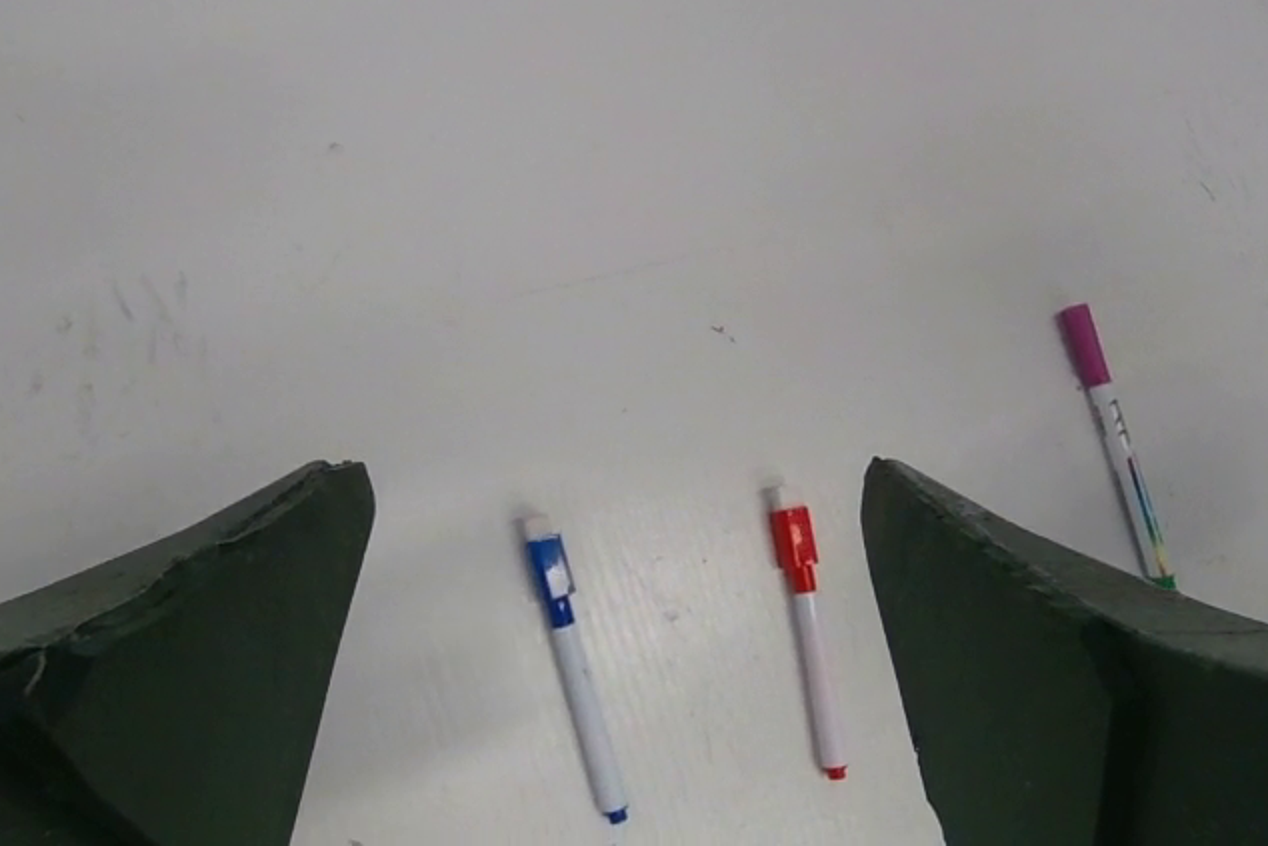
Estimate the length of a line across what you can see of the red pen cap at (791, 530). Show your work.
True size ≈ 4.2 cm
Opposite edges: (783, 488), (804, 592)
Apparent size = sqrt((804 - 783)^2 + (592 - 488)^2) = 106 px
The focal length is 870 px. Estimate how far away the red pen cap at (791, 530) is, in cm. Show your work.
Depth = focal length * true size / apparent size = 870 * 4.2 / 106 = 34.5 cm
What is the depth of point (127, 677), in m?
0.079
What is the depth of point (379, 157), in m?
0.344
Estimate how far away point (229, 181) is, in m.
0.325
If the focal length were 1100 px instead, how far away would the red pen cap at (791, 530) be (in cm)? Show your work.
Depth = focal length * true size / apparent size = 1100 * 4.2 / 106 = 43.6 cm
